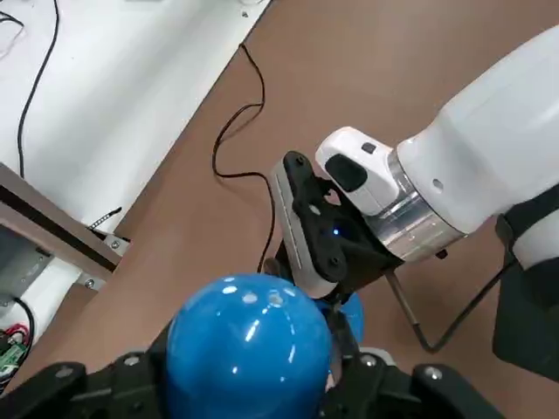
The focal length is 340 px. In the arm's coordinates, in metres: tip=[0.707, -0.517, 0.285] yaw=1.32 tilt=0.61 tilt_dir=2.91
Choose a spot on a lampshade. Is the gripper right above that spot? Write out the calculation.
Lampshade: at (249, 345)
Where the gripper would land: (263, 324)
Offset right in the image ~ 0.000 m
Offset up in the image ~ -0.015 m
Image right, in the arm's axes = (cos(yaw), sin(yaw)) = (cos(1.32), sin(1.32)) = (0.248, 0.969)
Image up, in the arm's axes = (-sin(yaw), cos(yaw)) = (-0.969, 0.248)
Move = offset right * image right + offset up * image up = 0.000 * (0.248, 0.969) + (-0.015) * (-0.969, 0.248) = (0.015, -0.004) m
New position = tip + move = (0.707, -0.517) + (0.015, -0.004) = (0.722, -0.521) m
Length of the move = sqrt(0.015**2 + (-0.004)**2) = 0.016 m
Lined up (within 0.02 m)? 0.016 < 0.02, so yes
